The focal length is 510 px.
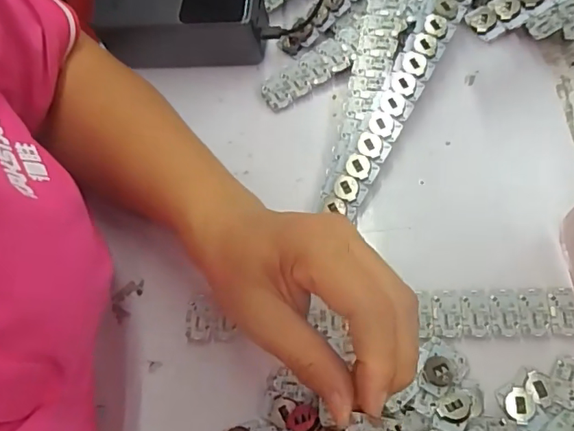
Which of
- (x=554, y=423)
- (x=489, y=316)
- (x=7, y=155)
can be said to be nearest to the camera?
(x=7, y=155)

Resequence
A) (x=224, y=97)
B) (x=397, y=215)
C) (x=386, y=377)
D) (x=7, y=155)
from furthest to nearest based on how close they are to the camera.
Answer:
1. (x=224, y=97)
2. (x=397, y=215)
3. (x=7, y=155)
4. (x=386, y=377)

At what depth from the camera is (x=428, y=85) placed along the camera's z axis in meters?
0.376

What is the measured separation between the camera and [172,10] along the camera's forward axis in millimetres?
410

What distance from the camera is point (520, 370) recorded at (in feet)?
0.990

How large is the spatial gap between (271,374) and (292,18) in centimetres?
29.1

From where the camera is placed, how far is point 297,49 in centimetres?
42.7

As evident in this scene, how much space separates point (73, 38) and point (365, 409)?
0.294m

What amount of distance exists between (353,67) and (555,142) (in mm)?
162

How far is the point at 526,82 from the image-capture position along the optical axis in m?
0.384

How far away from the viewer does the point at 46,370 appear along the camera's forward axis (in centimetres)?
23.8

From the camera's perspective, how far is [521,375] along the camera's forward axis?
30.1 cm

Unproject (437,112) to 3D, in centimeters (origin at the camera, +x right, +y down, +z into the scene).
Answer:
(11.4, -7.8, 37.7)

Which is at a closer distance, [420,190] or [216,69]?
[420,190]

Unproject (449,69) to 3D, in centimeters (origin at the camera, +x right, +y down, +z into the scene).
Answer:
(12.6, -11.3, 38.6)

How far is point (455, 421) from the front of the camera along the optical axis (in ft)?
0.939

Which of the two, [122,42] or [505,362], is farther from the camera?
[122,42]

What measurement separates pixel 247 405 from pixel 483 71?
30.3 centimetres

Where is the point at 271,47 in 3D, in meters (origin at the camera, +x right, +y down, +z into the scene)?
(-0.012, -0.141, 0.431)

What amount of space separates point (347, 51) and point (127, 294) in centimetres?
24.9

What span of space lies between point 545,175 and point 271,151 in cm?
20.2

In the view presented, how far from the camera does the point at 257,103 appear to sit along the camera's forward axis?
16.39 inches

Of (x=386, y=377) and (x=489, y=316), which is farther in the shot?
(x=489, y=316)
